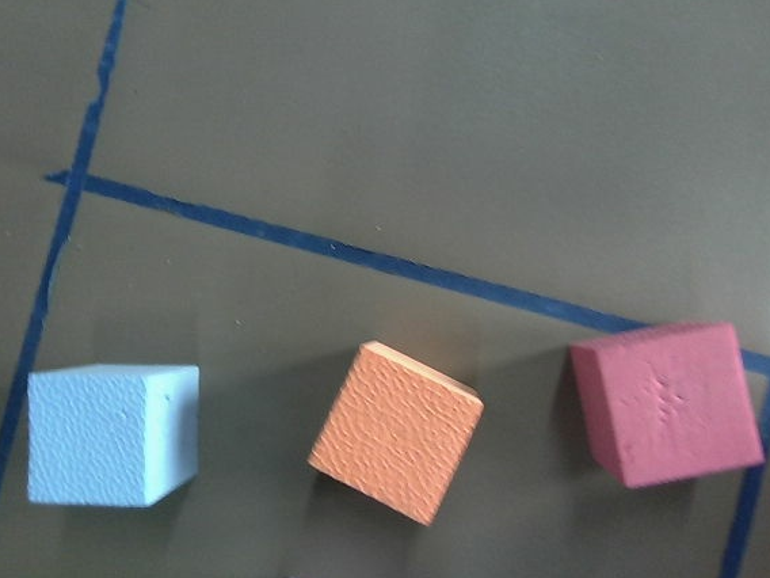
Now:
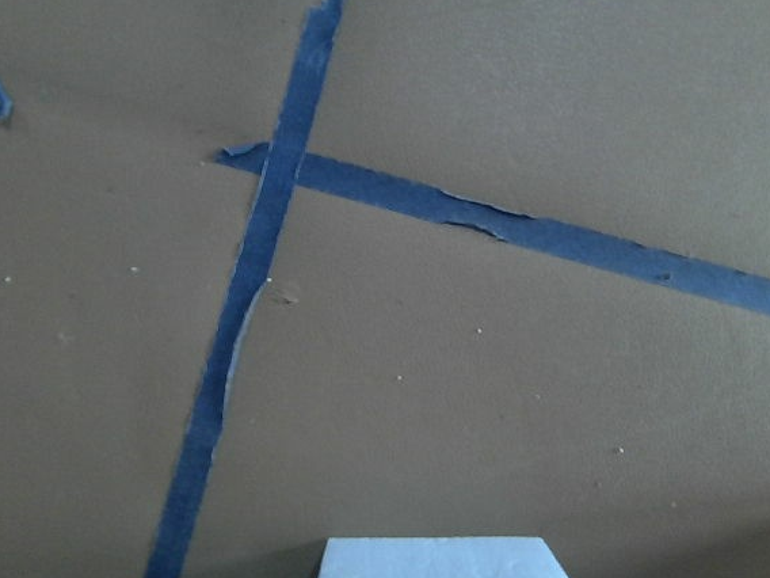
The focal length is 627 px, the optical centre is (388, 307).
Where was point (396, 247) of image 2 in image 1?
[129, 220]
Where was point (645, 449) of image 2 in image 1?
[249, 319]
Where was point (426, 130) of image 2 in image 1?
[144, 162]
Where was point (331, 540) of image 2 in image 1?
[96, 362]
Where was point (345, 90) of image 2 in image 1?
[105, 143]
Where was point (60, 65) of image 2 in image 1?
out of view
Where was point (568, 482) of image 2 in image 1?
[211, 335]
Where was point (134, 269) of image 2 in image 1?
[8, 232]
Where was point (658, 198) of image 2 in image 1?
[257, 194]
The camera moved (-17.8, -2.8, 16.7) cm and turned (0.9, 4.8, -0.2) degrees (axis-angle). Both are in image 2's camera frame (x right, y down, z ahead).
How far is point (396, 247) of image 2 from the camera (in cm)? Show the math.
Match in image 1: (129, 220)
Lens distortion: small
Corrected for the turn = (129, 220) rotated by (-0.9, -4.8, 0.2) degrees = (66, 226)
Disparity in x = 66 − 396 = -330 px
Pixels from centre = 66 − 388 = -322 px
Depth = (focal length × move right − pixels from centre × move ahead) ÷ disparity = (627 × (-17.8) − (-322) × 16.7) ÷ (-330) = (-11160.6 − (-5377.4)) ÷ (-330) = -5783.2 ÷ (-330) = 17.5 cm
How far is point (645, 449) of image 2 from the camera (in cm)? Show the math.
Match in image 1: (249, 319)
Lens distortion: small
Corrected for the turn = (249, 319) rotated by (-0.9, -4.8, 0.2) degrees = (193, 329)
Disparity in x = 193 − 645 = -452 px
Pixels from centre = 193 − 388 = -195 px
Depth = (focal length × move right − pixels from centre × move ahead) ÷ disparity = (627 × (-17.8) − (-195) × 16.7) ÷ (-452) = (-11160.6 − (-3256.5)) ÷ (-452) = -7904.1 ÷ (-452) = 17.5 cm
